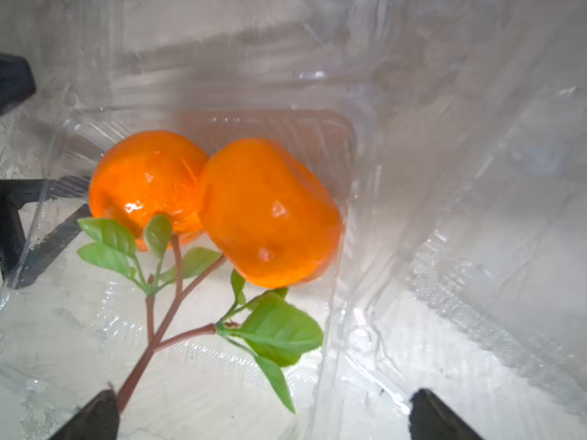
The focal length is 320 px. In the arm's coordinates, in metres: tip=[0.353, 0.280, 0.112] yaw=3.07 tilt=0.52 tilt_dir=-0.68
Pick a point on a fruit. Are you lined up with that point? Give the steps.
Fruit: at (147, 173)
Where the gripper would land: (340, 300)
Gap right in the image: about -0.081 m
Gap up in the image: about 0.064 m
Image right, in the arm's axes = (cos(yaw), sin(yaw)) = (cos(3.07), sin(3.07)) = (-0.997, 0.072)
Image up, in the arm's axes = (-sin(yaw), cos(yaw)) = (-0.072, -0.997)
Move = gap right * image right + gap up * image up = -0.081 * (-0.997, 0.072) + 0.064 * (-0.072, -0.997) = (0.076, -0.070) m
New position = tip + move = (0.353, 0.280) + (0.076, -0.070) = (0.429, 0.210) m
Distance to move = sqrt(0.076^2 + (-0.070)^2) = 0.103 m
Lined up (within 0.02 m)? 0.103 >= 0.02, so no
